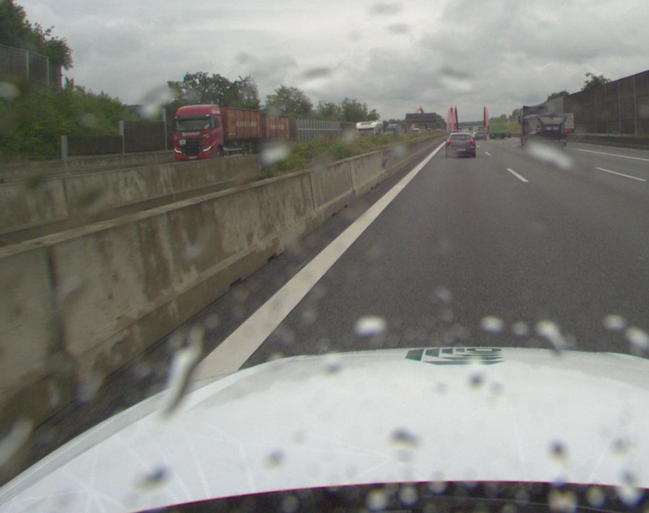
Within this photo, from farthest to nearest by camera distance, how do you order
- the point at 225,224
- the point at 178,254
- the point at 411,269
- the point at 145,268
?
the point at 411,269 > the point at 225,224 > the point at 178,254 > the point at 145,268

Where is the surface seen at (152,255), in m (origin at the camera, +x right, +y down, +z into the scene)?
(-1.23, -0.05, 4.84)

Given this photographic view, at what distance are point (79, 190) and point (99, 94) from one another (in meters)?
56.4

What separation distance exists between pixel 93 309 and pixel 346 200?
26.4 ft

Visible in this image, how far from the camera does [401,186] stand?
16.0 meters

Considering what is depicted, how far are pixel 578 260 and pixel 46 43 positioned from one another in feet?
197

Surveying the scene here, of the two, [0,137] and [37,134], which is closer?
[0,137]

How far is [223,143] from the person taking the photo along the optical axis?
133 feet

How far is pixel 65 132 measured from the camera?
44.8 meters

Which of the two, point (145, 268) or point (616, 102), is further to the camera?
point (616, 102)

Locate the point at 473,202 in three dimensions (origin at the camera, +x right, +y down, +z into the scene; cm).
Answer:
(313, -104, 1190)

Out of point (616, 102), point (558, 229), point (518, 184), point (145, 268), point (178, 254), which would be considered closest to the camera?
point (145, 268)

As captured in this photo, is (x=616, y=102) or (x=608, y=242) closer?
(x=608, y=242)

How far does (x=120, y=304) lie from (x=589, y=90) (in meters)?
68.8

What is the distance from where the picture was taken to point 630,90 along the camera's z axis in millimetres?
46967

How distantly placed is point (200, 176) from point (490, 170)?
1082 centimetres

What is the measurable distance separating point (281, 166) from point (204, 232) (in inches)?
594

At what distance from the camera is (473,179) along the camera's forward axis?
58.4ft

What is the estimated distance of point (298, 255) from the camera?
7.69 m

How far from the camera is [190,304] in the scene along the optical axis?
524 cm

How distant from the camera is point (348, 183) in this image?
12.6 m

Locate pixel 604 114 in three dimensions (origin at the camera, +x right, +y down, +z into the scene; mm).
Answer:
(29806, -14273, 56526)

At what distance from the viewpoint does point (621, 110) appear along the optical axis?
165 feet
